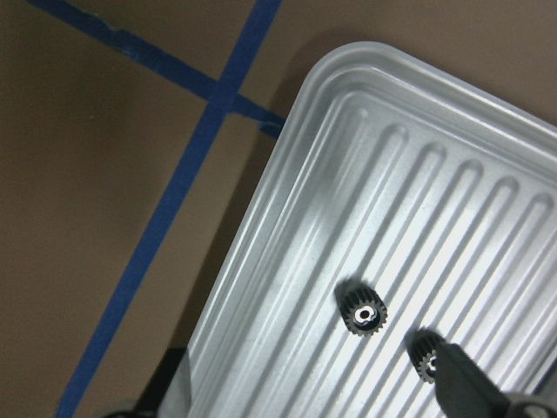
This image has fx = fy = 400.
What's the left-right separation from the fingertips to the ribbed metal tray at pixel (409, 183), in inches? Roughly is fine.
Laterally, the ribbed metal tray at pixel (409, 183) lies away from the gripper tips by 2 inches right.
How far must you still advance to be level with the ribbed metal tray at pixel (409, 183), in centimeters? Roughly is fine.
Ignoring sideways offset, the ribbed metal tray at pixel (409, 183) is ahead of the fingertips along the gripper's pointing direction by 4 centimeters.
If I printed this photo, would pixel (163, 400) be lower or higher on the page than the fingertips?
In the photo, pixel (163, 400) appears lower than the fingertips.
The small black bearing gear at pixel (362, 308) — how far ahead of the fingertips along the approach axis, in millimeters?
The approach depth from the fingertips to the small black bearing gear at pixel (362, 308) is about 41 millimeters.
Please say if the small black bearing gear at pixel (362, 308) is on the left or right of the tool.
The lateral correction needed for the small black bearing gear at pixel (362, 308) is to the right.
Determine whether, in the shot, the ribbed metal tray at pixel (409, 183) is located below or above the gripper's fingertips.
In the shot, the ribbed metal tray at pixel (409, 183) is above the gripper's fingertips.
